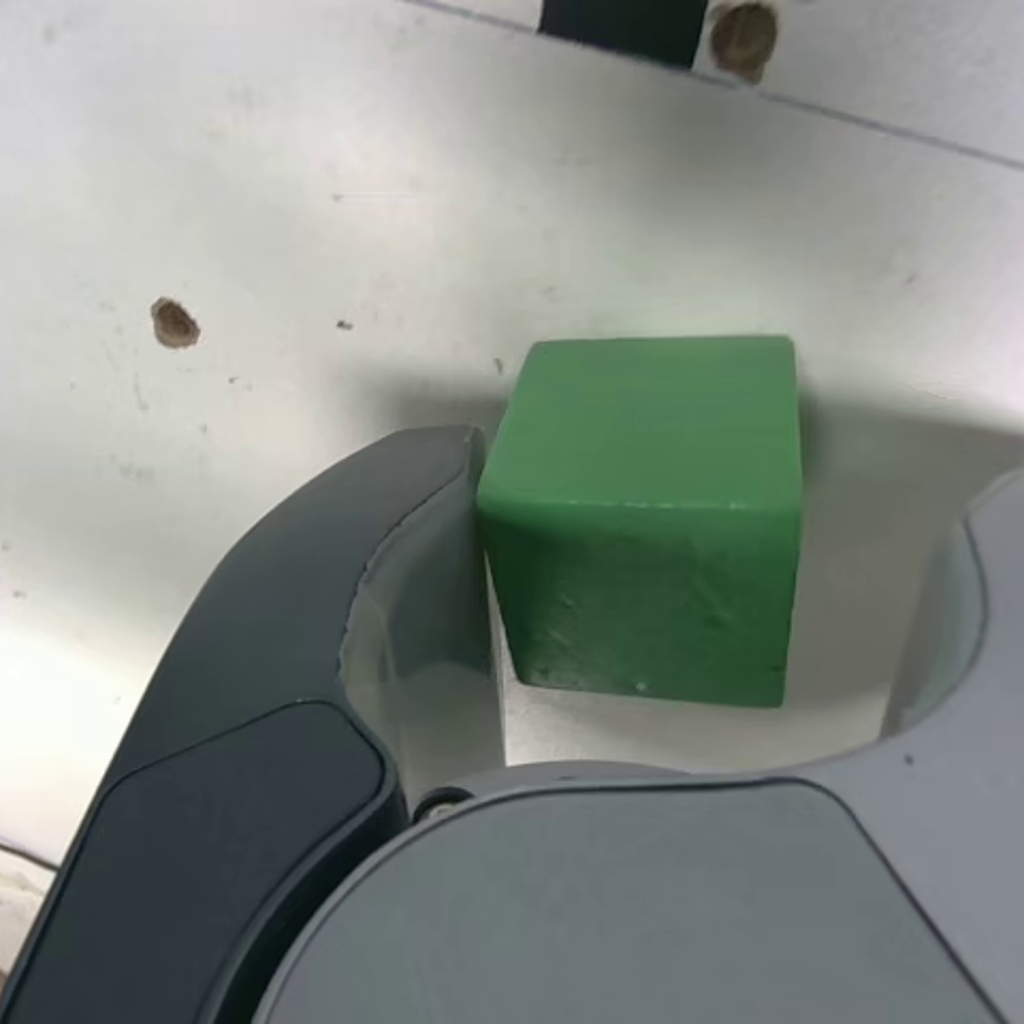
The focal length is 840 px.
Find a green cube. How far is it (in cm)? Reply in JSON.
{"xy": [638, 500], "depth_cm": 10.0}
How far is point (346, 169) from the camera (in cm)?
12.4
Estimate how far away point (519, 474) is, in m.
0.107
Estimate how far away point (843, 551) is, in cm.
14.9
